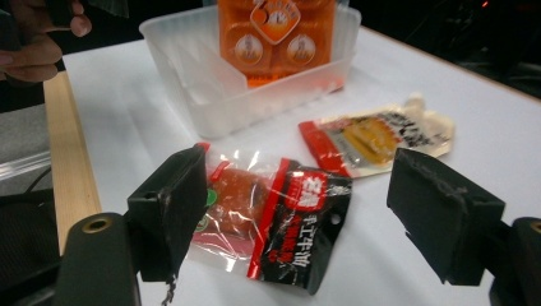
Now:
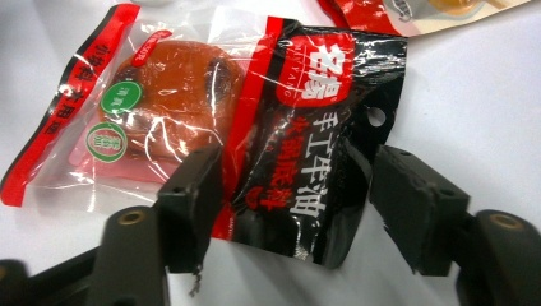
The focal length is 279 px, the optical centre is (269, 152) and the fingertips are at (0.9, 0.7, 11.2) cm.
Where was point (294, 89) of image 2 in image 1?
[294, 200]
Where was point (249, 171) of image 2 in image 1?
[269, 243]
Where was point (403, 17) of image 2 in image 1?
[352, 166]
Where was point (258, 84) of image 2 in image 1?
[275, 197]
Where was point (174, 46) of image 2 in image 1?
[233, 172]
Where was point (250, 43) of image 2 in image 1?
[272, 173]
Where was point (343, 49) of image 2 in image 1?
[321, 180]
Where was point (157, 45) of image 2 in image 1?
[223, 170]
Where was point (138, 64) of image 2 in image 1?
[214, 180]
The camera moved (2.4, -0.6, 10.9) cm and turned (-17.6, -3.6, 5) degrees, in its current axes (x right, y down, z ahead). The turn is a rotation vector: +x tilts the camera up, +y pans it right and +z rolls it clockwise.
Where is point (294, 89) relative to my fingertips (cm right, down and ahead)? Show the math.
In image 1: (294, 200)
Lens distortion: small
Corrected for the turn = (294, 200) rotated by (17.6, 3.6, -5) degrees = (312, 111)
Disparity in y = 111 - 89 = 22 px
Pixels from centre = 111 - 152 = -41 px
Depth = (focal length * move down - pixels from centre * move ahead) / disparity = (279 * (-0.6) - (-41) * 10.9) / 22 = (-167.4 - (-446.9)) / 22 = 279.5 / 22 = 12.7 cm
Right of the camera = (x - centre x) * depth / focal length = (294 - 269) * 12.7 / 279 = 1.1 cm
Down from the camera = (y - centre y) * depth / focal length = (89 - 152) * 12.7 / 279 = -2.9 cm
Offset = (right, down, depth) - fingertips = (1.1, -2.9, 12.7) - (0.9, 0.7, 11.2) = (0.2, -3.6, 1.5) cm
Would the fingertips close on that exact spot? no
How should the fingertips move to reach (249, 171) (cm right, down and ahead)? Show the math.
In image 1: (269, 243)
Lens distortion: small
Corrected for the turn = (269, 243) rotated by (17.6, 3.6, -5) degrees = (290, 153)
Disparity in x = 290 - 249 = 41 px
Pixels from centre = 290 - 269 = 21 px
Depth = (focal length * move right - pixels from centre * move ahead) / disparity = (279 * 2.4 - 21 * 10.9) / 41 = (669.6 - 228.9) / 41 = 440.7 / 41 = 10.7 cm
Right of the camera = (x - centre x) * depth / focal length = (249 - 269) * 10.7 / 279 = -0.8 cm
Down from the camera = (y - centre y) * depth / focal length = (171 - 152) * 10.7 / 279 = 0.7 cm
Offset = (right, down, depth) - fingertips = (-0.8, 0.7, 10.7) - (0.9, 0.7, 11.2) = (-1.7, 0.0, -0.5) cm
Would the fingertips close on that exact spot? yes
